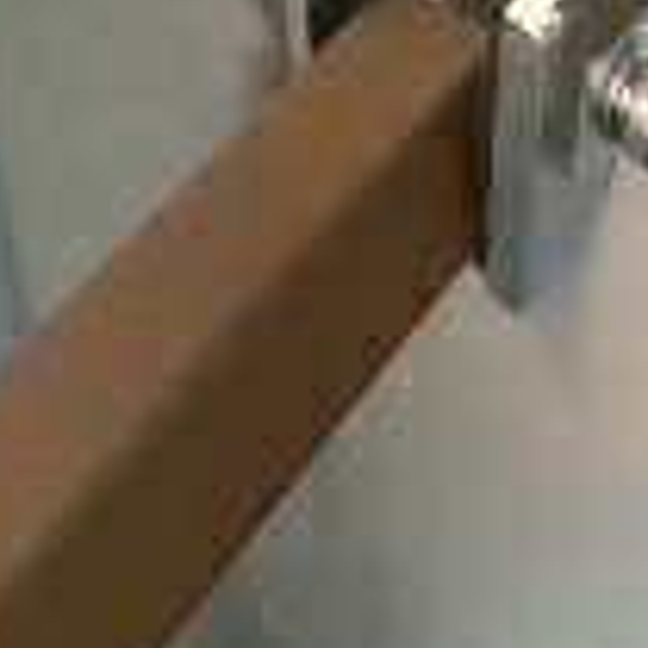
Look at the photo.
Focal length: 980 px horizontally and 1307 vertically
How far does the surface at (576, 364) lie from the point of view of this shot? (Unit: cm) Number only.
33.7

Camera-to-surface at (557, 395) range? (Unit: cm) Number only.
33.1

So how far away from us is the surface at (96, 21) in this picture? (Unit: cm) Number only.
44.8

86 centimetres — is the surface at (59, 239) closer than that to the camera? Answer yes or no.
yes

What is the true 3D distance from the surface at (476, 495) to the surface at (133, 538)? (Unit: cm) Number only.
22.7

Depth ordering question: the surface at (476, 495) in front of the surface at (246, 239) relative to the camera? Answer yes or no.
no

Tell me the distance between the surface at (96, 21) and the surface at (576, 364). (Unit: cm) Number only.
24.8

